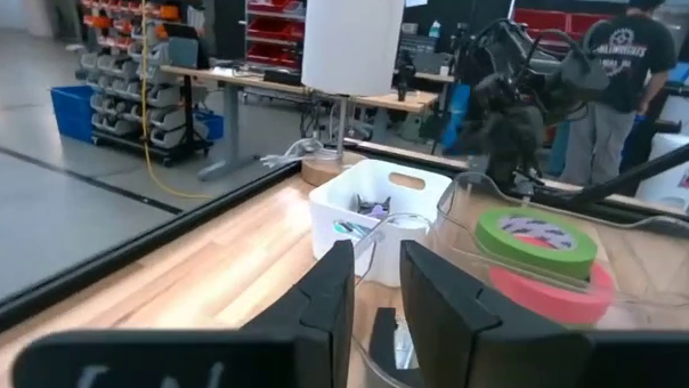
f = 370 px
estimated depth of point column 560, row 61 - 583 millimetres
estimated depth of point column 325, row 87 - 636 millimetres
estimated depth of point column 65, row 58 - 5074 millimetres
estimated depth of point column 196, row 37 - 2937 millimetres
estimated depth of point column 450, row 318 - 68 millimetres
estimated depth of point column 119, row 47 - 3142 millimetres
